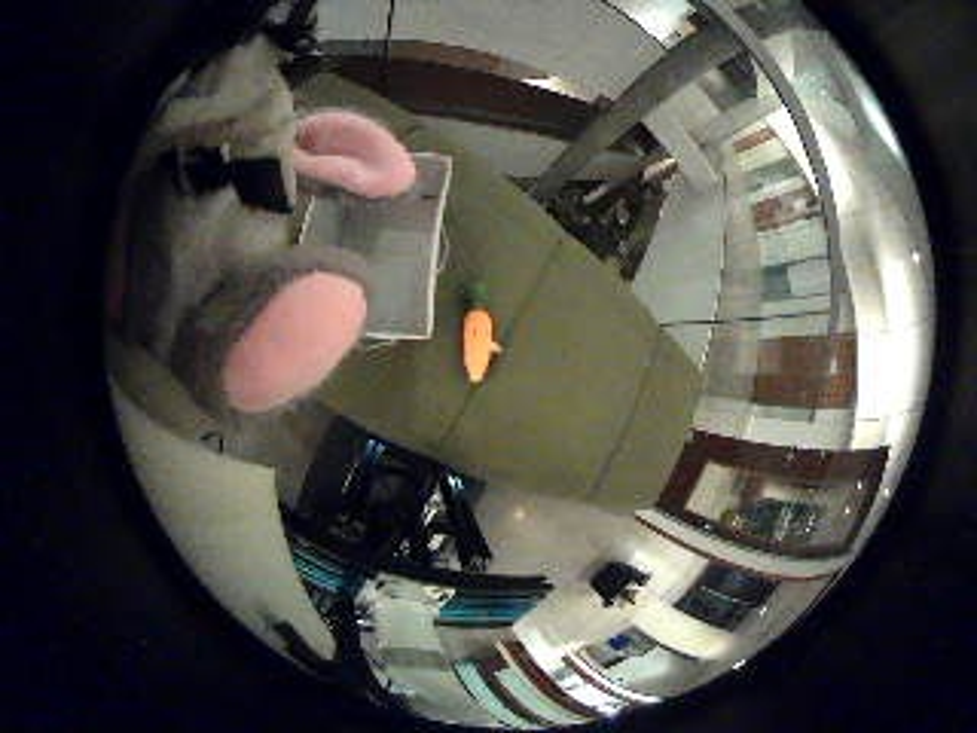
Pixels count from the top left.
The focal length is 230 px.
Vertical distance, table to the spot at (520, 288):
0.0 inches
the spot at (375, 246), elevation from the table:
0.7 inches
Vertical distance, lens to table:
21.2 inches
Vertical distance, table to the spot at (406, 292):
0.8 inches
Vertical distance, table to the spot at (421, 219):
0.9 inches
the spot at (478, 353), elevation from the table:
2.4 inches
